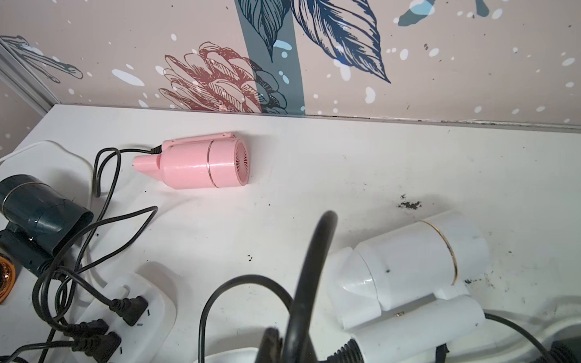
From this vantage point, how far off is the white plastic blow dryer @ (404, 270)? -> About 27.6 cm.
How far away does the near-black blow dryer @ (36, 211) sit from the point where this was shot? -> About 38.3 cm.
From this vantage point, how far off is the point at (69, 151)? -> About 52.9 cm.
Verify: the point at (19, 185) has smaller depth from the camera than the point at (559, 52). (yes/no) -> No.
Is the point at (369, 100) nearer than 63 cm to the camera or not? (yes/no) -> Yes.
Next, the distance between the white plastic blow dryer @ (404, 270) and the near-black blow dryer @ (36, 211). -> About 49.0 cm.
camera to the point at (88, 30) distance pls -> About 49.1 cm.
Guess how far the point at (209, 22) is from the lens. -> About 43.0 cm.
